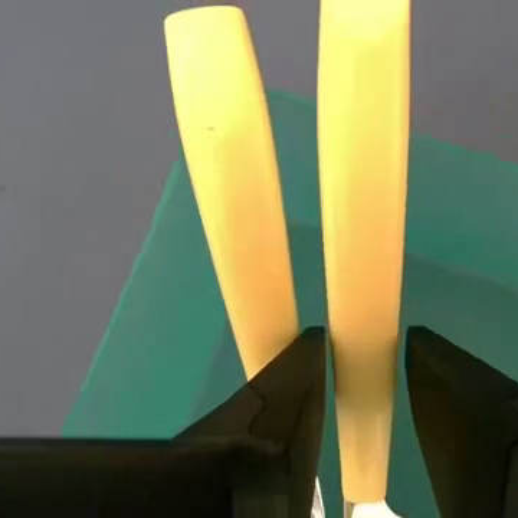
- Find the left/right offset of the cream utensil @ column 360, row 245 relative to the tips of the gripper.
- left by 0.3 centimetres
